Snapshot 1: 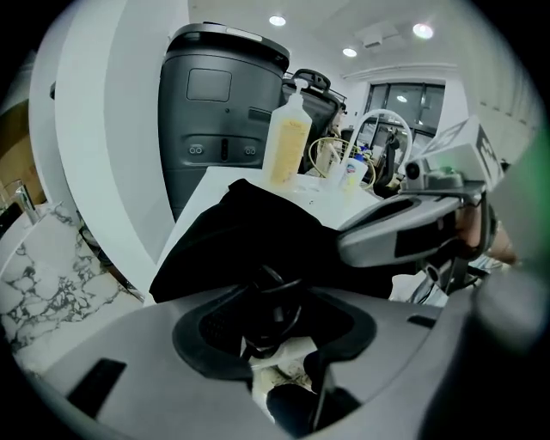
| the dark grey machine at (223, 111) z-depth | 0.39m |
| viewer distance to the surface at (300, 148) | 0.33m |
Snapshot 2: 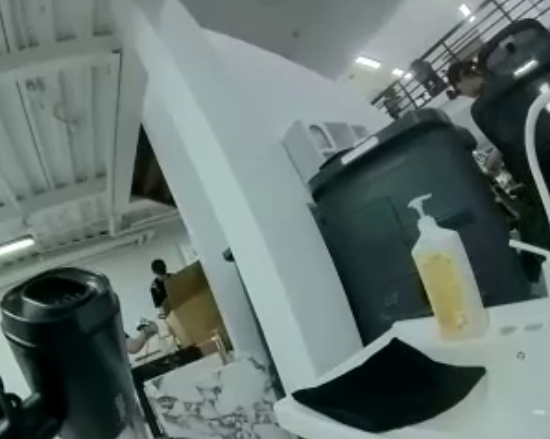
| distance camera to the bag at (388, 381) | 0.50m |
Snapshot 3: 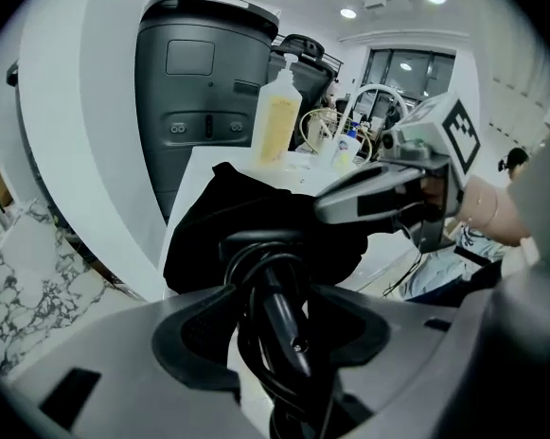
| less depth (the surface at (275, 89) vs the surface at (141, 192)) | the surface at (275, 89) |
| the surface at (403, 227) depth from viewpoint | 0.14m |
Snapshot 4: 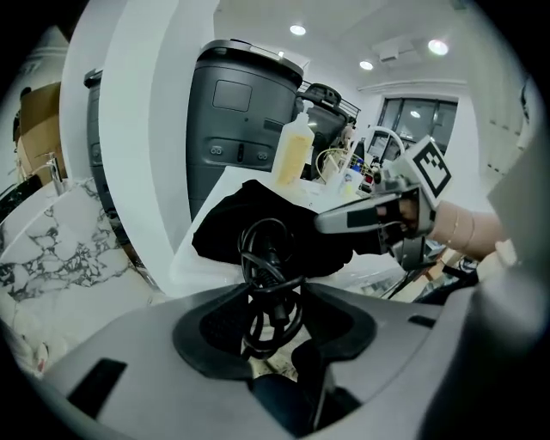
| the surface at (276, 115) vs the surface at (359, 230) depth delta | 0.41m |
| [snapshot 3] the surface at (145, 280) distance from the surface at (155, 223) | 0.24m |
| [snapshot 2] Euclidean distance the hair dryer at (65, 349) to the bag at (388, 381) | 0.57m |
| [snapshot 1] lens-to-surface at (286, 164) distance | 0.35m |
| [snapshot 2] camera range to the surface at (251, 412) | 0.94m |
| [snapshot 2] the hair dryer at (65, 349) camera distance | 0.11m |
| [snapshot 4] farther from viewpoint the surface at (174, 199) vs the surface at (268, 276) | the surface at (174, 199) |
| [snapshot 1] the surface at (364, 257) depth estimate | 0.10m |
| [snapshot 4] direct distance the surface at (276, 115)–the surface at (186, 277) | 0.73m |
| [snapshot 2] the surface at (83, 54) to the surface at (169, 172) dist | 1.01m |
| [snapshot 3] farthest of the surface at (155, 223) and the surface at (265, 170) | the surface at (155, 223) |
